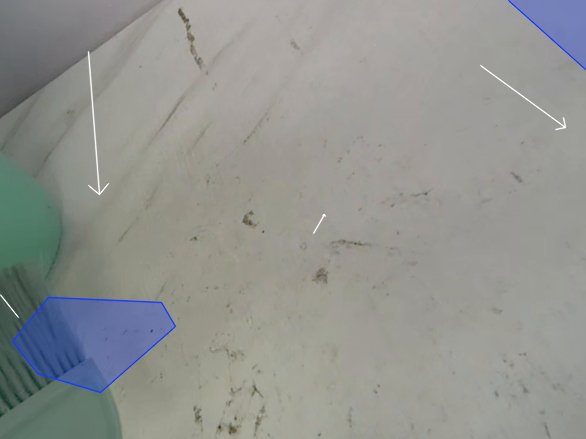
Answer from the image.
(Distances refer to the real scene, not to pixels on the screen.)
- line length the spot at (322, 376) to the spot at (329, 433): 24 mm
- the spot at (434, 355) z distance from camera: 262 mm
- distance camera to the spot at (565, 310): 254 mm
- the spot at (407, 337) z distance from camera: 268 mm
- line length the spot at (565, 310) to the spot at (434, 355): 54 mm
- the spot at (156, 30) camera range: 421 mm
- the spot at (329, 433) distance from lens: 261 mm
